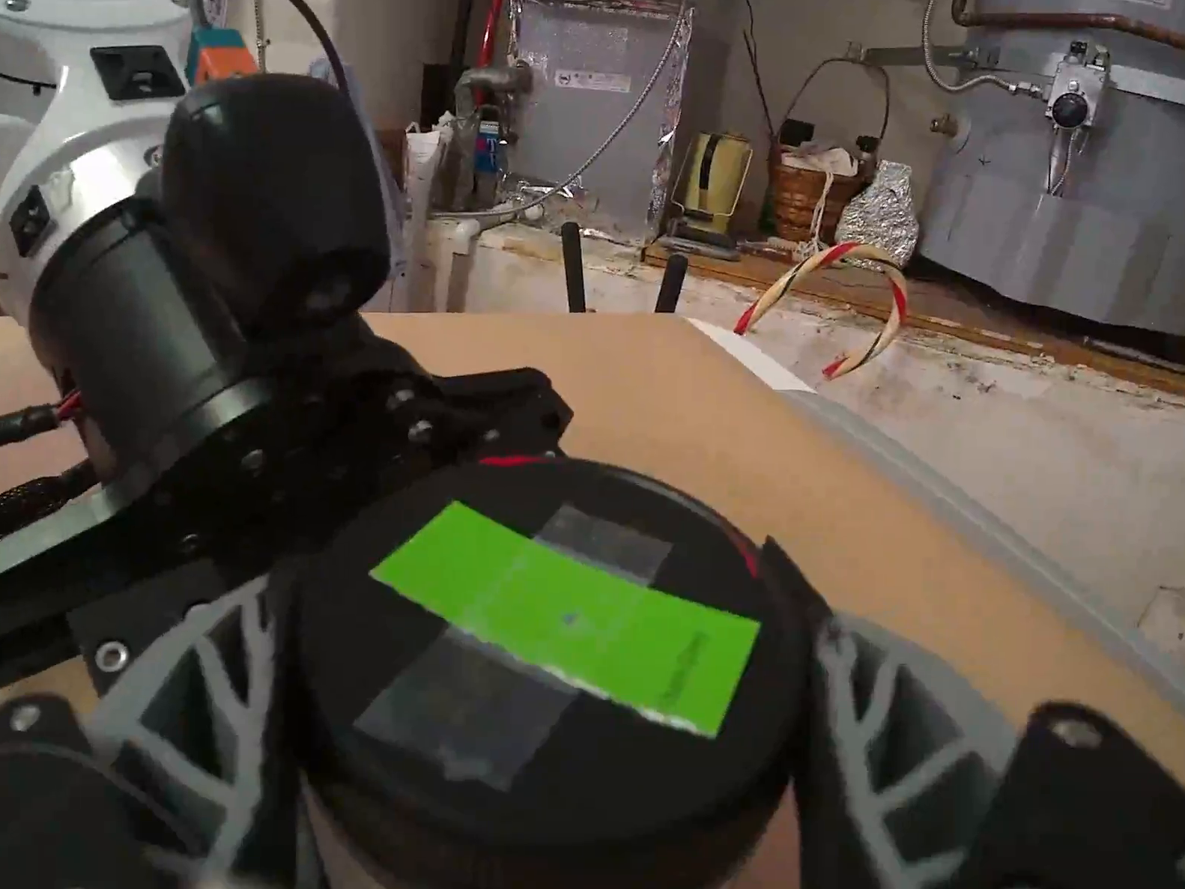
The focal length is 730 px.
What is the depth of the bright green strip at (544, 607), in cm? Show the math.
True span ~ 5.0 cm
Opposite edges: (398, 549), (738, 685)
Span in the image = sqrt((738 - 398)**2 + (685 - 549)**2) = 366 px
Distance = focal length * true span / span in the image = 730 * 5.0 / 366 = 10.0 cm
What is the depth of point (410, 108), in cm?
159.5
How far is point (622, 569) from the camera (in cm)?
10.5
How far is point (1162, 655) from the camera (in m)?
0.205
